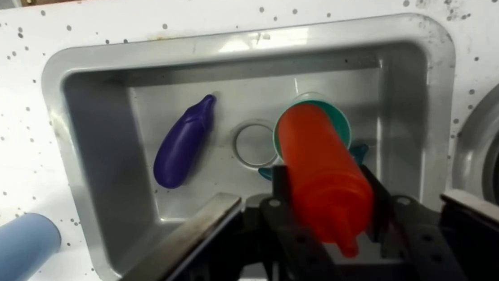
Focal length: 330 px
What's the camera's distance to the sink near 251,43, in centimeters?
The camera is 19.1 centimeters from the sink near 251,43.
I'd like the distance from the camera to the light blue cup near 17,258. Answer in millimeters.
Maybe 223 millimeters.
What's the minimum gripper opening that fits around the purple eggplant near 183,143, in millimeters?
Maybe 30 millimeters.
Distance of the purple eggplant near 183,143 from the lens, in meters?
It's about 0.276 meters away.
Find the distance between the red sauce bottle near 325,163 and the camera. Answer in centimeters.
Depth: 14.4 centimeters.
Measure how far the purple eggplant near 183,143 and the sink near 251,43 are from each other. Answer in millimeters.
It's about 119 millimeters.
